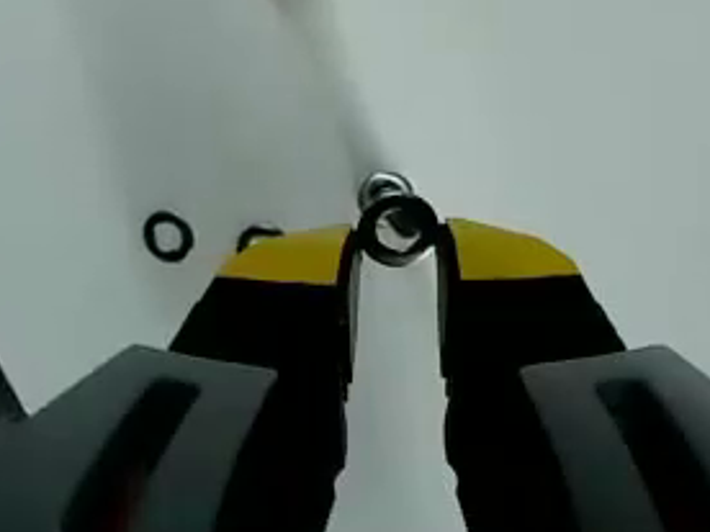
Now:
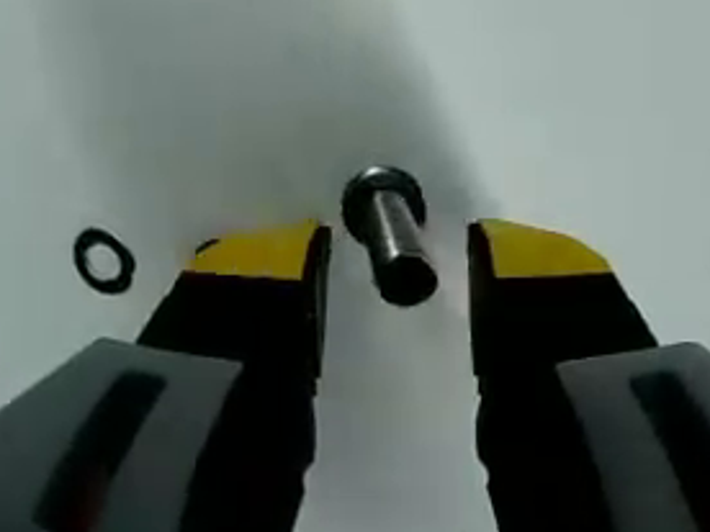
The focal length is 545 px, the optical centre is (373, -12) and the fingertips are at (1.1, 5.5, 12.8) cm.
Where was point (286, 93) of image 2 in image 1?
[324, 126]
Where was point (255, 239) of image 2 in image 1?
[291, 242]
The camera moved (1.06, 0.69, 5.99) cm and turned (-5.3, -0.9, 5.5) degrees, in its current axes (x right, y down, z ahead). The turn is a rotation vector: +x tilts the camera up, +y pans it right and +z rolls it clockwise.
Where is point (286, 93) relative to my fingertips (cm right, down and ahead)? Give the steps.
Same point in image 1: (324, 126)
Lens distortion: small
Corrected for the turn = (324, 126) rotated by (5.3, 0.9, -5.5) degrees = (344, 77)
Parallax in x = 344 − 286 = 58 px
Pixels from centre = 344 − 373 = -29 px
Depth = (focal length × move right − pixels from centre × move ahead) ÷ parallax = (545 × 1.06 − (-29) × 5.99) ÷ 58 = (577.7 − (-173.71)) ÷ 58 = 751.41 ÷ 58 = 13.0 cm
Right of the camera = (x − centre x) × depth ÷ focal length = (286 − 373) × 13.0 ÷ 545 = -2.1 cm
Down from the camera = (y − centre y) × depth ÷ focal length = (93 − (-12)) × 13.0 ÷ 545 = 2.5 cm
Offset = (right, down, depth) − fingertips = (-2.1, 2.5, 13.0) − (1.1, 5.5, 12.8) = (-3.2, -3.0, 0.2) cm
If I closed now, would that point be between the fingertips? no
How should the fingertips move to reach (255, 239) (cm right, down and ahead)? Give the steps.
Same point in image 1: (291, 242)
Lens distortion: too large to triangulate
Depth ≈ 9.2 cm
Right of the camera ≈ -2.2 cm
Down from the camera ≈ 4.7 cm
Offset = (right, down, depth) − fingertips = (-2.2, 4.7, 9.2) − (1.1, 5.5, 12.8) = (-3.3, -0.8, -3.6) cm
If I closed now, would that point be between the fingertips? maybe
